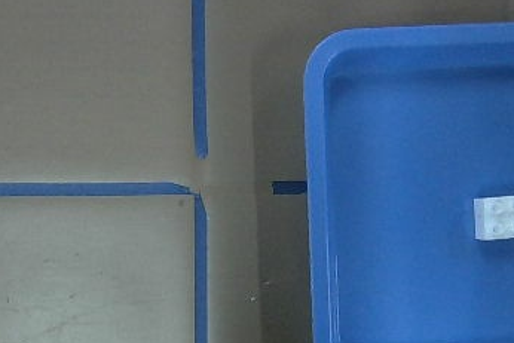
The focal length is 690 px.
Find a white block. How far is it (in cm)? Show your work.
Position in the image: (498, 216)
Edges: (499, 196), (502, 237)
Apparent size = √((502 − 499)² + (237 − 196)²) = 41 px
Real size ≈ 3.1 cm
Depth = focal length × real size / apparent size = 690 × 3.1 / 41 = 52.2 cm
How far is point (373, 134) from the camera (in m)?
0.531
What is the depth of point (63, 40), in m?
0.522
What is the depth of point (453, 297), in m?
0.544
